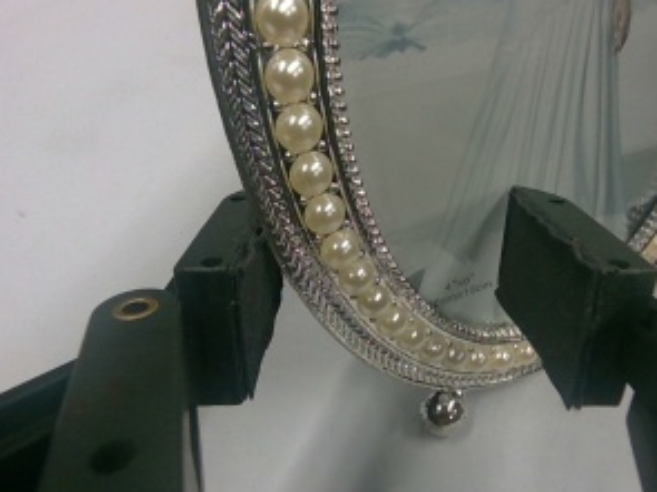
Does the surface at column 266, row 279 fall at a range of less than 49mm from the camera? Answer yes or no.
no
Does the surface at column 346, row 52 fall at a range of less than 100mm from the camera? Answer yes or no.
yes
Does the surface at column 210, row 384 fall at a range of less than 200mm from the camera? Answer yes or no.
yes
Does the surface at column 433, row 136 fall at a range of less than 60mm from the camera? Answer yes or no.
no
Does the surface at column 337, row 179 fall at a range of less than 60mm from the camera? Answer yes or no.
no
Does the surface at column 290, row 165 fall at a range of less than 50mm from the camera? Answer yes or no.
no
